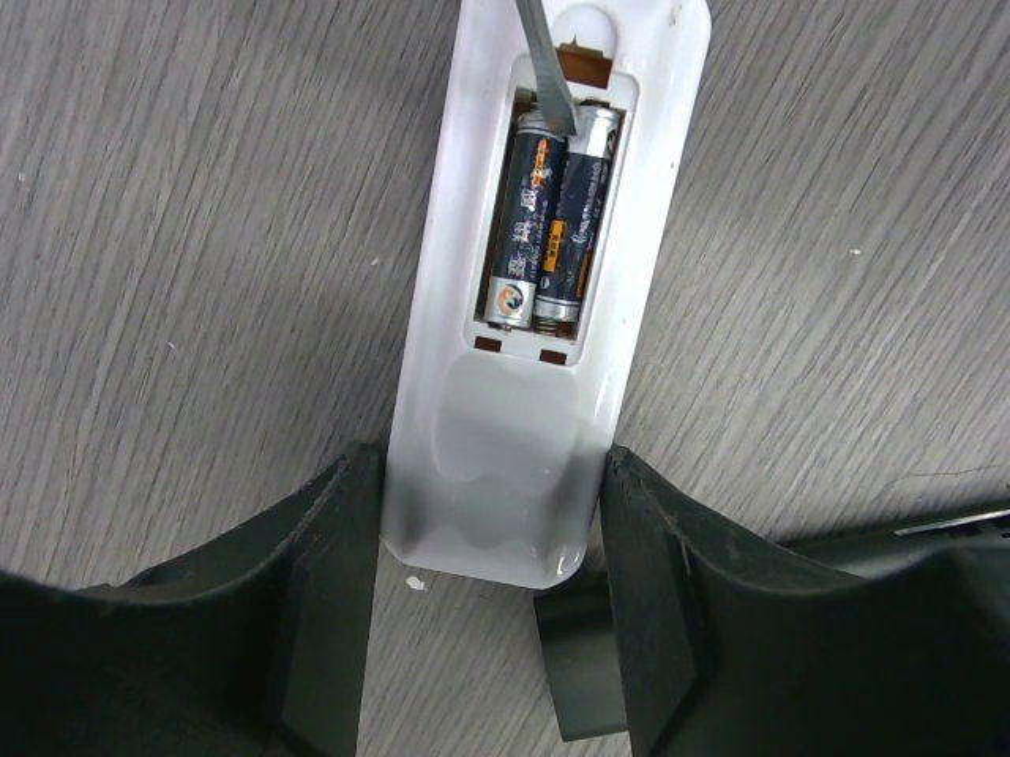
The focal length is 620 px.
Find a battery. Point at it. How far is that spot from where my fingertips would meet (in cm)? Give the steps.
Where the fingertips would meet: at (492, 457), depth ~ 14.9 cm
Battery: at (538, 150), depth ~ 12.0 cm
Ahead = object depth - fingertip depth = 12.0 - 14.9 = -2.9 cm
Right of the fingertips ~ 1.0 cm
Down from the fingertips ~ -6.3 cm
Total distance = sqrt(ahead**2 + right**2 + down**2) = sqrt((-2.9)**2 + 1.0**2 + (-6.3)**2) = 7.0 cm
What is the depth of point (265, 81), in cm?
13.4
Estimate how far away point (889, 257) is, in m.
0.142
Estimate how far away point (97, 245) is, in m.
0.142
